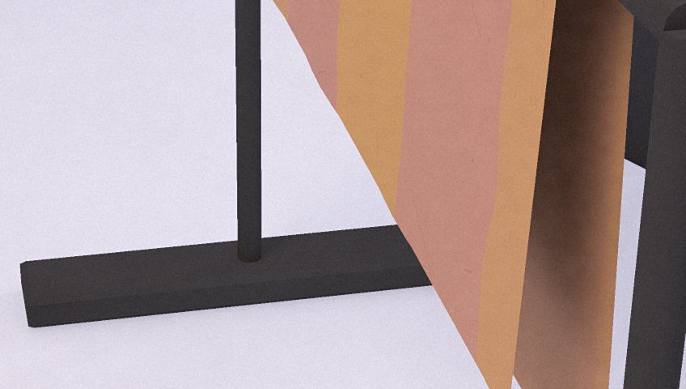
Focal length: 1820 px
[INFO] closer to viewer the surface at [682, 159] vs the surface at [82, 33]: surface at [682, 159]
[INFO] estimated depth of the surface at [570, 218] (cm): 33.8
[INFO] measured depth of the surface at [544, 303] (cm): 35.9
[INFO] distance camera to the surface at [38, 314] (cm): 62.1
